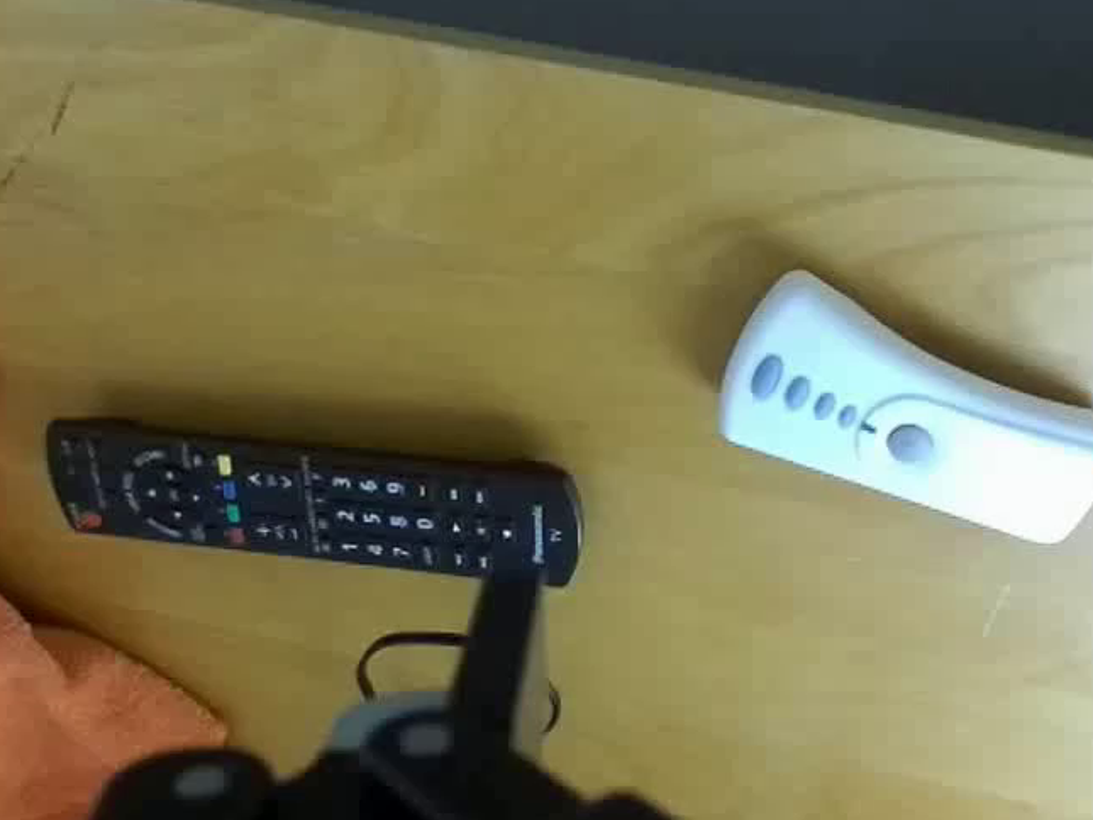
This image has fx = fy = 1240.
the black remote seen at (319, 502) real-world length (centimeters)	21.3
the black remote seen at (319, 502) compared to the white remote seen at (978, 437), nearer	white remote
